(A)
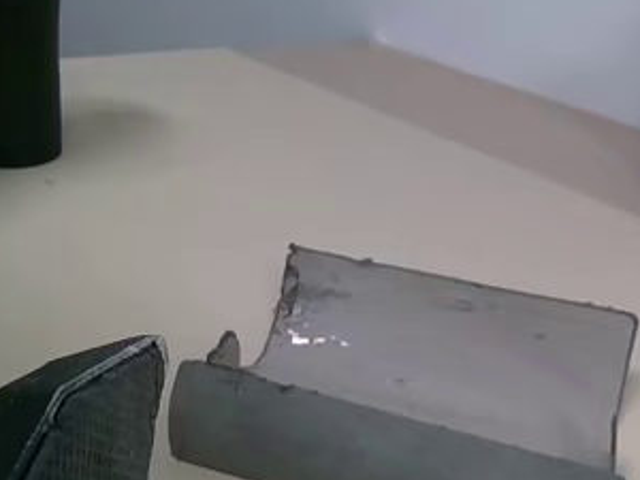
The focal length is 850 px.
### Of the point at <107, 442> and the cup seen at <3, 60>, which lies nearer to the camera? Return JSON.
{"result": "point at <107, 442>"}

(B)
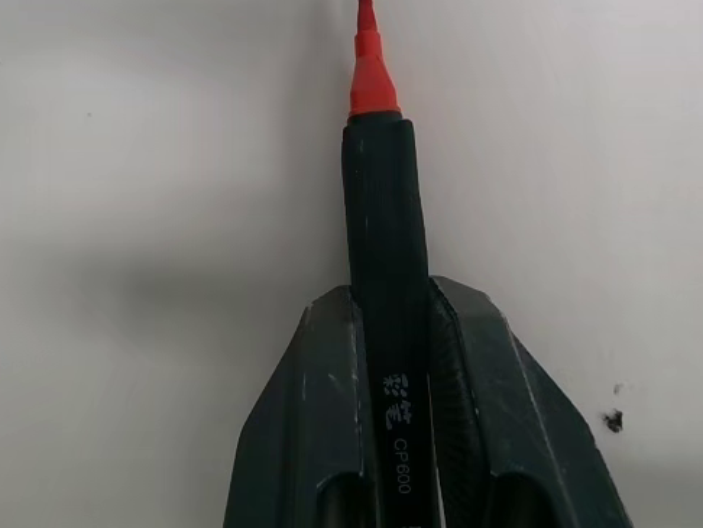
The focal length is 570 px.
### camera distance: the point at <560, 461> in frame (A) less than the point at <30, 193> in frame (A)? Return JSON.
{"result": true}

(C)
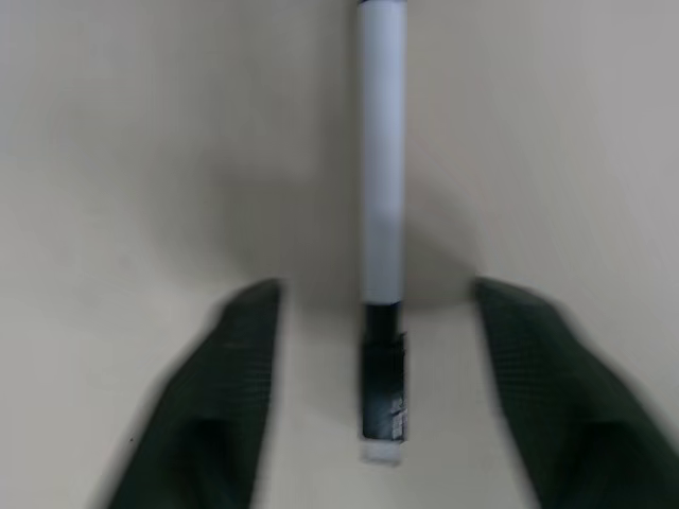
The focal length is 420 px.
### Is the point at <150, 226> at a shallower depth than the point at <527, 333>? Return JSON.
{"result": false}

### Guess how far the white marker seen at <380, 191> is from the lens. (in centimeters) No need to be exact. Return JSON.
{"result_cm": 9}

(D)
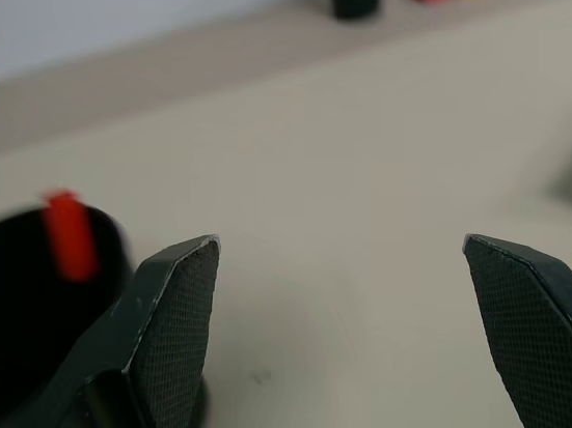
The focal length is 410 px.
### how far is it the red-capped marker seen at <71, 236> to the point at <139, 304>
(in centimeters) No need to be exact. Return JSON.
{"result_cm": 9}

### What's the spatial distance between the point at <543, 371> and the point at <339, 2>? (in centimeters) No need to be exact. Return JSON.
{"result_cm": 48}

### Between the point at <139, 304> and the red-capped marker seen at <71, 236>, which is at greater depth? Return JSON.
{"result": "red-capped marker seen at <71, 236>"}

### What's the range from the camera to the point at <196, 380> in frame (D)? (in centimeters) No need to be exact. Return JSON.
{"result_cm": 8}

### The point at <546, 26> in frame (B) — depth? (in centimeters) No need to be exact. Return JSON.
{"result_cm": 11}

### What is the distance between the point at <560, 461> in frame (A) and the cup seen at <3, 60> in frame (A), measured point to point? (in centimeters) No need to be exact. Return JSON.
{"result_cm": 40}

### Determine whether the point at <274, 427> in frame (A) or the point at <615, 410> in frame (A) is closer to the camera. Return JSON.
{"result": "point at <274, 427> in frame (A)"}

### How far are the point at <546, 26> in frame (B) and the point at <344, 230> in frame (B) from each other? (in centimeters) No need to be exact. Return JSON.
{"result_cm": 6}

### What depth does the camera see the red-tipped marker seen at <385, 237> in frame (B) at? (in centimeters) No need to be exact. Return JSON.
{"result_cm": 9}

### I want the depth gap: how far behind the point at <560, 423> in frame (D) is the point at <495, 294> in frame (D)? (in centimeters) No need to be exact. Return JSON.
{"result_cm": 2}

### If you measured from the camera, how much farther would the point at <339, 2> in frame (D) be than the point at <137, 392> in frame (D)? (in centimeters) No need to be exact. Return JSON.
{"result_cm": 40}

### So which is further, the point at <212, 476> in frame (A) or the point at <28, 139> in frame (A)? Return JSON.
{"result": "point at <28, 139> in frame (A)"}

